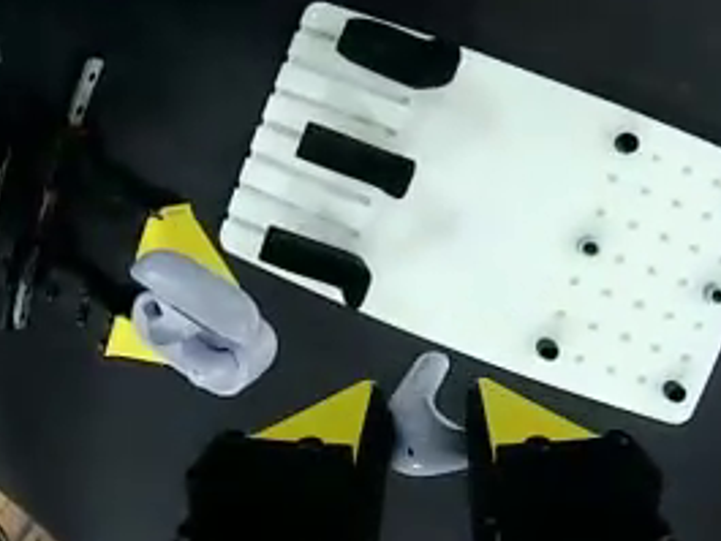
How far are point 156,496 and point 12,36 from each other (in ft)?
1.214

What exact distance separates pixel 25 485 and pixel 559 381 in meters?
0.445

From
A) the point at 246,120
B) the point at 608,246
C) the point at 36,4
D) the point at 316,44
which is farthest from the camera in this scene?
the point at 36,4

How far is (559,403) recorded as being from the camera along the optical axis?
31.1cm

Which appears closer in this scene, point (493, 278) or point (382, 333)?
point (493, 278)

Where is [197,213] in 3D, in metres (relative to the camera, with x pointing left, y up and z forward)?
(0.103, 0.033, 0.351)

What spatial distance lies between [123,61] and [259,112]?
11.6 cm

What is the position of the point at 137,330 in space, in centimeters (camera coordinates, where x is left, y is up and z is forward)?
(8.1, -2.4, 19.8)

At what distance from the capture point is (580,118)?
28.5cm

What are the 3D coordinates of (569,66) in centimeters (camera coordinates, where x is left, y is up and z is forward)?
(-11.5, 11.2, 29.0)

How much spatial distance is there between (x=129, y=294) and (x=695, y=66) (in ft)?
1.018

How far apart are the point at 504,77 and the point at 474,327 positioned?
0.454ft

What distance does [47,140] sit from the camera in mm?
205

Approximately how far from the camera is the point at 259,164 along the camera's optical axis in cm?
32.9

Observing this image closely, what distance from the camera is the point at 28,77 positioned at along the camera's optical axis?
379 mm

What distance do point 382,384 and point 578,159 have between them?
170 mm

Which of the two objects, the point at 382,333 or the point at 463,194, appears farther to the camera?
the point at 382,333

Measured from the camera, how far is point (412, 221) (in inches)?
12.30

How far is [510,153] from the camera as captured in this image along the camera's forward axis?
0.296 metres

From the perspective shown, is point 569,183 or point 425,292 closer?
point 569,183

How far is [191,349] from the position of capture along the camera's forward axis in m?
0.189

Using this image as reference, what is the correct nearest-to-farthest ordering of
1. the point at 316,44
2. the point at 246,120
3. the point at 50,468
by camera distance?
the point at 316,44 → the point at 246,120 → the point at 50,468

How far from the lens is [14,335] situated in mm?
401
